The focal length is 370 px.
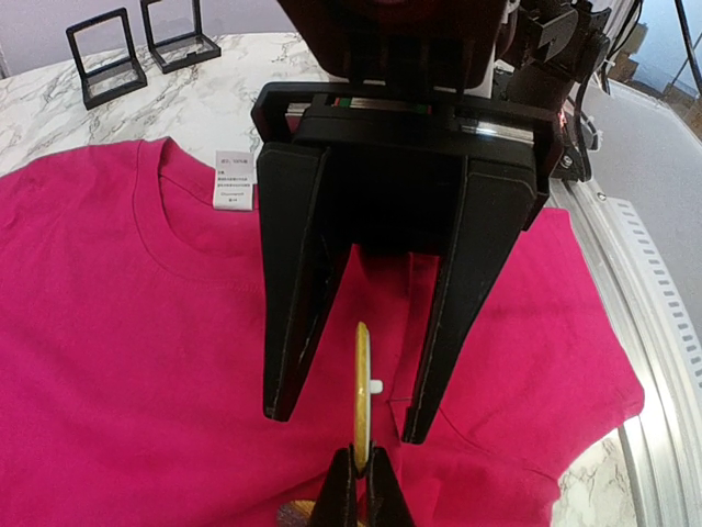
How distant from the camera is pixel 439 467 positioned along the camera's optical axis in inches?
5.38

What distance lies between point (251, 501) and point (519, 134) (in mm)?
168

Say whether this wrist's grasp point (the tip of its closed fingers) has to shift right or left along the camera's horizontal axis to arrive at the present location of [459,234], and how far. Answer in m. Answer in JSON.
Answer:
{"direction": "right", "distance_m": 0.026}

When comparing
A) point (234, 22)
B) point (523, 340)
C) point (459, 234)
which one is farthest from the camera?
point (234, 22)

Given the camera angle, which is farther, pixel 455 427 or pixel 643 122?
pixel 643 122

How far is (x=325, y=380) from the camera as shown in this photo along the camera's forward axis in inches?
6.32

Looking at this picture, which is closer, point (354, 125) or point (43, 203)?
point (354, 125)

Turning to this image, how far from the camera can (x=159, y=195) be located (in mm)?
213

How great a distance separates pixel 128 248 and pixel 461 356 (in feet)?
0.65

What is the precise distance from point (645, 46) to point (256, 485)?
332.0cm

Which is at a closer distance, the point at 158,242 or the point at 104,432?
the point at 104,432

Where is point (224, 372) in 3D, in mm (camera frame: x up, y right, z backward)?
(-47, -62, -161)

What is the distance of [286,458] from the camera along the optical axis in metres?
0.14

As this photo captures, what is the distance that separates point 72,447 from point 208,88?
314 millimetres

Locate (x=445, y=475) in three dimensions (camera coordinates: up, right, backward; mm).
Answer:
(-86, 37, -136)

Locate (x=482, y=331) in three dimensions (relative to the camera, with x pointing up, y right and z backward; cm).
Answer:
(-3.3, 6.8, -19.3)

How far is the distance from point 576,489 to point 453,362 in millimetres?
140

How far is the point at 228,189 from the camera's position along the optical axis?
0.733ft

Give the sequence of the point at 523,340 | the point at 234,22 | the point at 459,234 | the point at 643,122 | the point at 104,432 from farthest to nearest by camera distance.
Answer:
the point at 643,122 > the point at 234,22 > the point at 523,340 > the point at 104,432 > the point at 459,234

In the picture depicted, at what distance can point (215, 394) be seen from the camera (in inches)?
6.11

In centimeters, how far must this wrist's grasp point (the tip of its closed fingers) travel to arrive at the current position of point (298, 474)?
5.8

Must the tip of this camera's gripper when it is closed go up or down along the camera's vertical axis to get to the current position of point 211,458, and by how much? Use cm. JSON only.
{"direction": "down", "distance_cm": 2.9}

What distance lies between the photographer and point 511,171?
96 mm

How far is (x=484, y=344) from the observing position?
188 millimetres

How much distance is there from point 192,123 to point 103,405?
229mm

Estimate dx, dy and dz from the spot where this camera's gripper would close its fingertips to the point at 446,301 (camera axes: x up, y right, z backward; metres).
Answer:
(0.045, 0.022, -0.002)

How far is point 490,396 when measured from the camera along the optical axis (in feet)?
0.56
